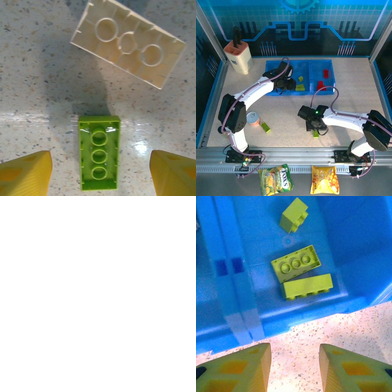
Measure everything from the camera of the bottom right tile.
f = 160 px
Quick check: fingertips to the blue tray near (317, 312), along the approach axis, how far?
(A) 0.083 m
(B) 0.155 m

A

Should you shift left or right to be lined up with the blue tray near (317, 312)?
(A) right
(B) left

A

